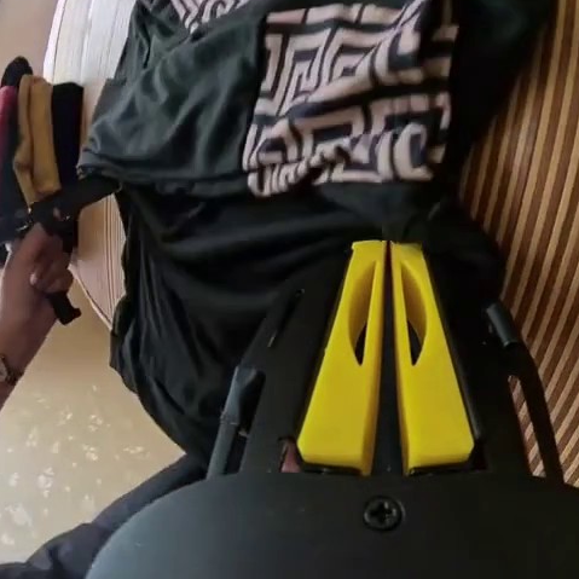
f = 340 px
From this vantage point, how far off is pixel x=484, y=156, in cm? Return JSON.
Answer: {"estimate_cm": 13.3}
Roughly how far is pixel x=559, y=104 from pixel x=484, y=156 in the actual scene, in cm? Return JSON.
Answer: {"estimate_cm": 4.4}
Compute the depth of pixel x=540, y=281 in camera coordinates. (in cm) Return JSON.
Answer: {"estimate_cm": 12.8}
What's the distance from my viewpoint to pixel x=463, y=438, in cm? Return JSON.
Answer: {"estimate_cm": 5.9}
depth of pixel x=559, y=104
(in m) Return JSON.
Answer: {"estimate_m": 0.101}
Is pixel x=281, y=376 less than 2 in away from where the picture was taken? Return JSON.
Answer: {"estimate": false}
